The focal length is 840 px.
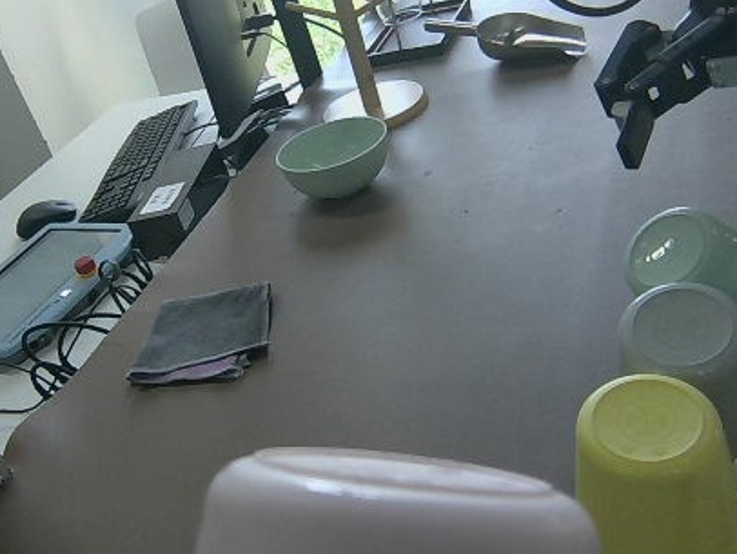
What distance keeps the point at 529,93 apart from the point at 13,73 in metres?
1.849

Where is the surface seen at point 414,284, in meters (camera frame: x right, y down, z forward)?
(0.042, 0.007, 0.789)

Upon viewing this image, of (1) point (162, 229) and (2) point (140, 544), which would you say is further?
(1) point (162, 229)

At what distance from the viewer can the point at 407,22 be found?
1.408m

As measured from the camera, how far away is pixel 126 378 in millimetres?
784

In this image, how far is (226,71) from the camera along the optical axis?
116.4 centimetres

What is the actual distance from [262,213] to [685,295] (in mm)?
649

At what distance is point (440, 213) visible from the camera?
34.90 inches

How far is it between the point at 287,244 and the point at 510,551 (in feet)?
2.748

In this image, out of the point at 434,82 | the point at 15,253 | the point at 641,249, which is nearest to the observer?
the point at 641,249

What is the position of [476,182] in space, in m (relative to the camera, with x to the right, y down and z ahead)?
(0.116, -0.102, 0.920)

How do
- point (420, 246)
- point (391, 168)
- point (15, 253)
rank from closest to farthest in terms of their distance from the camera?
point (420, 246) → point (391, 168) → point (15, 253)

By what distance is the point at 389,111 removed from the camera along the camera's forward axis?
1.131 m

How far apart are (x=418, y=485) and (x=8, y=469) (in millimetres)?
694

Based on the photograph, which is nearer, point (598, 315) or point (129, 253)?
point (598, 315)

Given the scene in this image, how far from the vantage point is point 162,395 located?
749 mm

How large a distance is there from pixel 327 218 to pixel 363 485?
853 mm

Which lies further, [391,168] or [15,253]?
[15,253]

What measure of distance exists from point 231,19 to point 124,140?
1.835 ft

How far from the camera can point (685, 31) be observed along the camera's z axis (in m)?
0.509

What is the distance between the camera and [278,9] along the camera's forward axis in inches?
52.25

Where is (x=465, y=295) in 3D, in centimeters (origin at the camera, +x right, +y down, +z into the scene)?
(8.5, 1.6, 75.4)

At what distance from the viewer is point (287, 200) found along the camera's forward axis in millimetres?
1011
